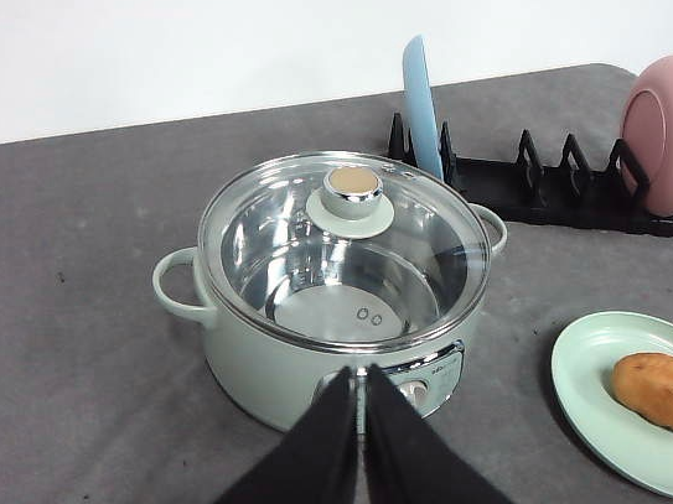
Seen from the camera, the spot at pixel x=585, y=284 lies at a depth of 655 mm.
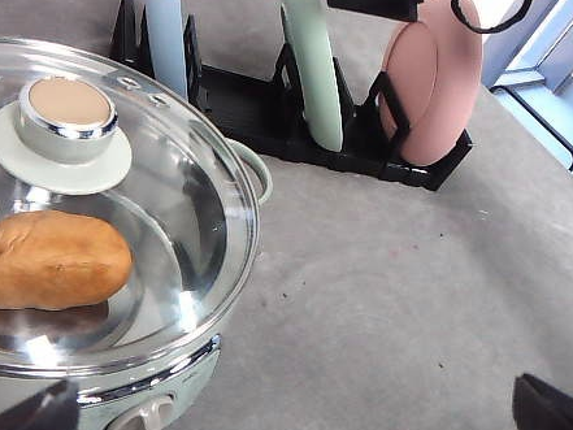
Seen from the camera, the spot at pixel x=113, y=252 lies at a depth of 374 mm.
